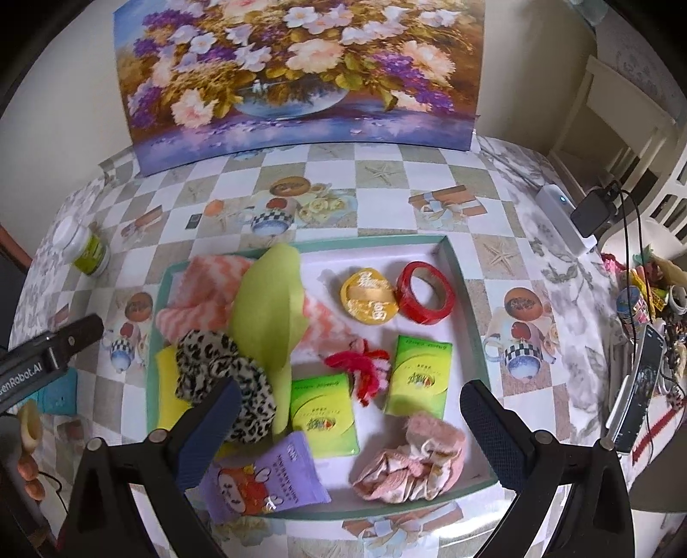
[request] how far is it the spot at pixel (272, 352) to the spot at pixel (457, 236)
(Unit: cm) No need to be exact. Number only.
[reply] 23
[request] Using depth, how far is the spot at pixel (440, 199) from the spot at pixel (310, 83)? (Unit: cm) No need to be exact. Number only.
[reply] 25
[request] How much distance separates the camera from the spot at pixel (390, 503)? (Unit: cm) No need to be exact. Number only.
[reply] 16
